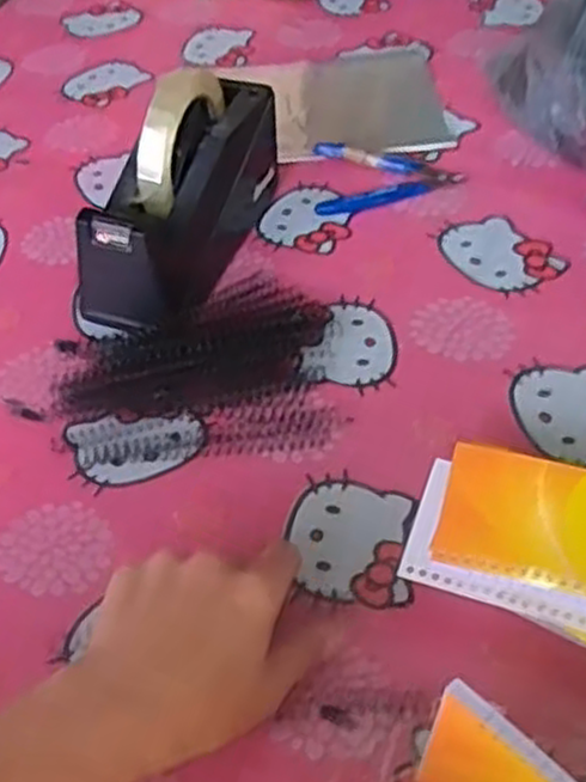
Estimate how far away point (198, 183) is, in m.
0.596
